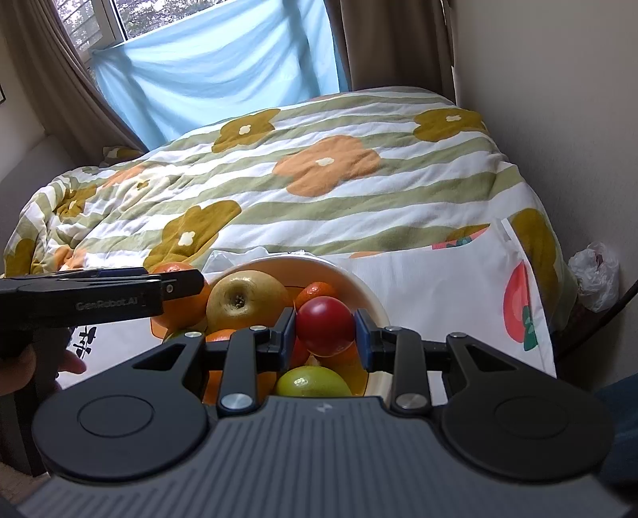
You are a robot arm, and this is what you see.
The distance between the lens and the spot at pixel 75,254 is 821 mm.
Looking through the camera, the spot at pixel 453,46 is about 959 mm away.
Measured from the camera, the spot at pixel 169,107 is 1343 mm away.
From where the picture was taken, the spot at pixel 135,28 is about 996 mm away.
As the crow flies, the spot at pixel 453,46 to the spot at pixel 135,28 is 1568 mm.
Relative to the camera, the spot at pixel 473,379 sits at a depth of 61 mm.
